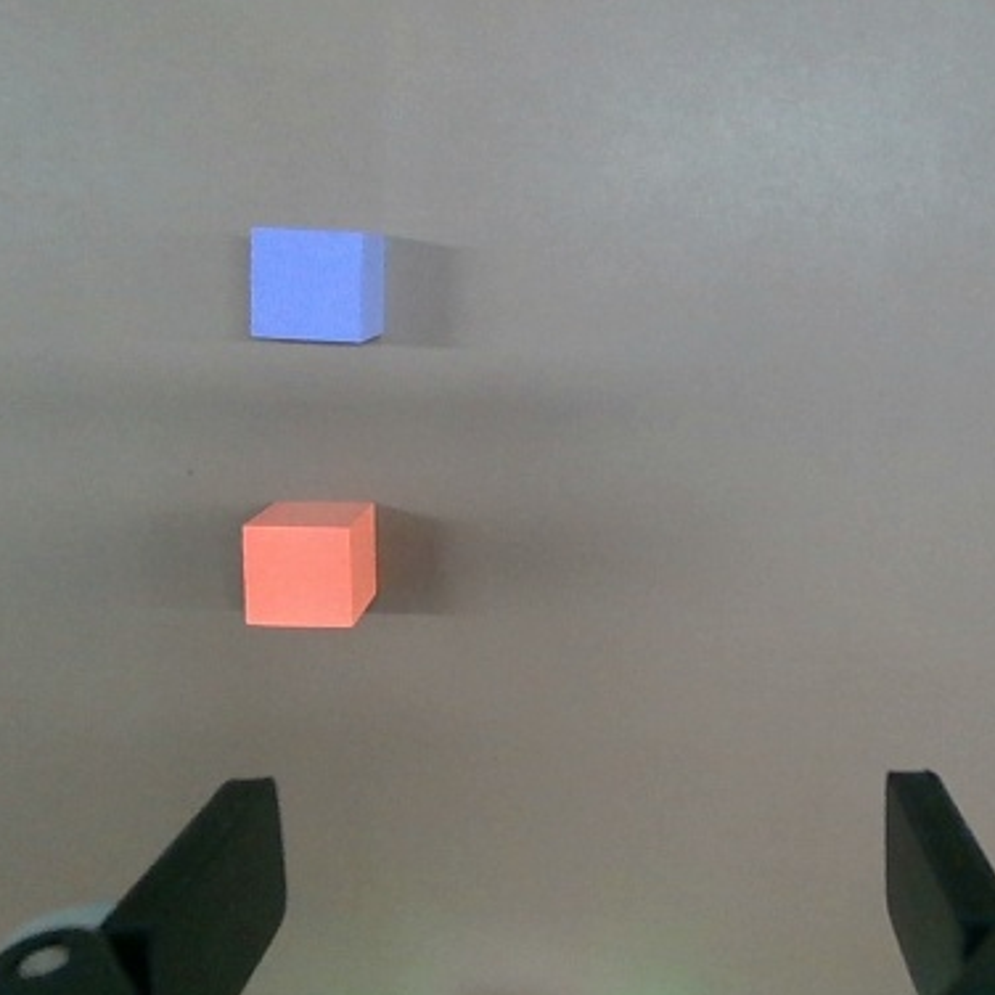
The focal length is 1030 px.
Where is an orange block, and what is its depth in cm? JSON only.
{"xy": [308, 549], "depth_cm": 58.2}
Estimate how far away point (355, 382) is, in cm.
62.7
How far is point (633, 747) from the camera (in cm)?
67.4
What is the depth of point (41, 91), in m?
0.592
